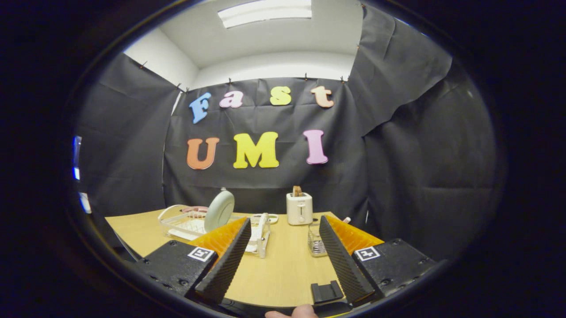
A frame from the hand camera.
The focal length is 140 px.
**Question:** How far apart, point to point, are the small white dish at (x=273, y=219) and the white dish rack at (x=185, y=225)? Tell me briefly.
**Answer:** Roughly 46.1 cm in a straight line.

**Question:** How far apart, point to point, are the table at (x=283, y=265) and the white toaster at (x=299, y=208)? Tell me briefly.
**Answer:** Roughly 37.7 cm in a straight line.

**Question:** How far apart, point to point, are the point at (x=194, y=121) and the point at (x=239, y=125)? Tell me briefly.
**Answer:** Roughly 46.8 cm in a straight line.

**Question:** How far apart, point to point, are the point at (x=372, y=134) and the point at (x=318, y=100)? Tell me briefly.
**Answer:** Roughly 59.9 cm in a straight line.

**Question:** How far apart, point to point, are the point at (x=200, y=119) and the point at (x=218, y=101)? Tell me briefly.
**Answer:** Roughly 25.8 cm in a straight line.

